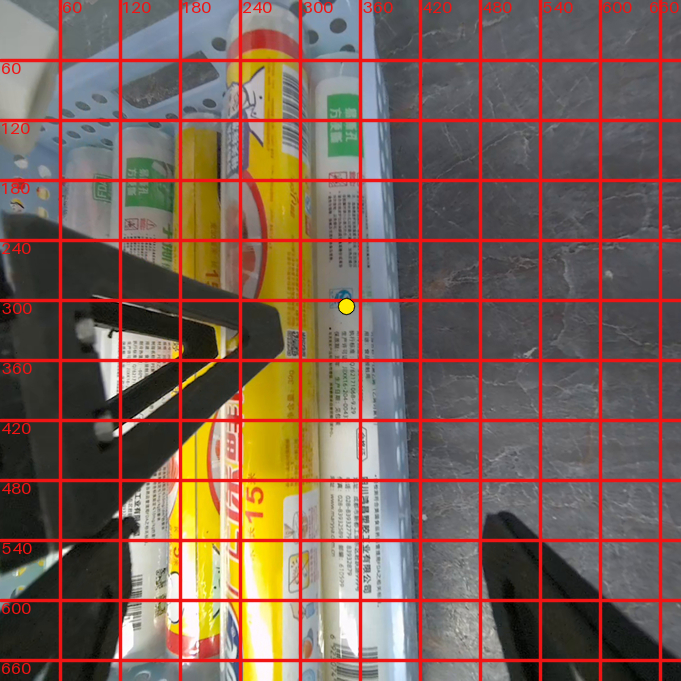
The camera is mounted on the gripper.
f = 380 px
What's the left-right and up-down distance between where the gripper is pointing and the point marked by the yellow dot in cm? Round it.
Shift 2 cm to the right and 2 cm up.
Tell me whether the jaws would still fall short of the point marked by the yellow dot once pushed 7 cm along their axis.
yes
